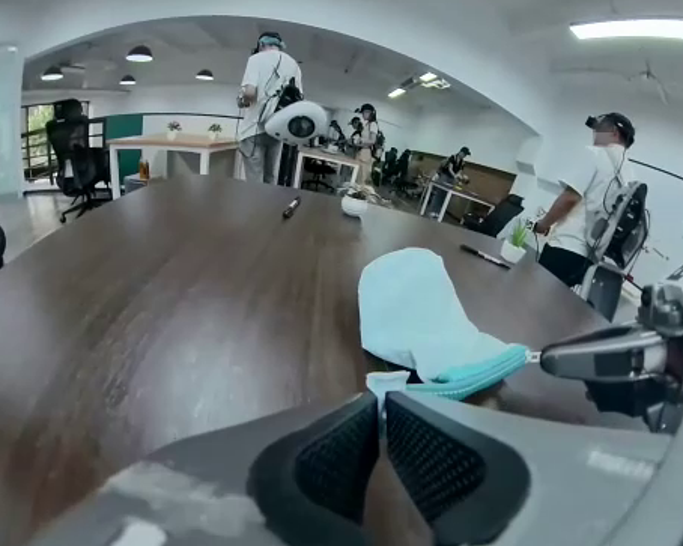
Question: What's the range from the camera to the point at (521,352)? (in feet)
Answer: 0.5 feet.

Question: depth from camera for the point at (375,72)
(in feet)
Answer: 13.5 feet.

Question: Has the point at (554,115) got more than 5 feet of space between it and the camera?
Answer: Yes.

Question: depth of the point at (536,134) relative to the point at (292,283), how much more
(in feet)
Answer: 6.6 feet.

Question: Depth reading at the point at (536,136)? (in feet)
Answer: 7.6 feet.

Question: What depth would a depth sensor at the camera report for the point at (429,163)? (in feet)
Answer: 14.9 feet.

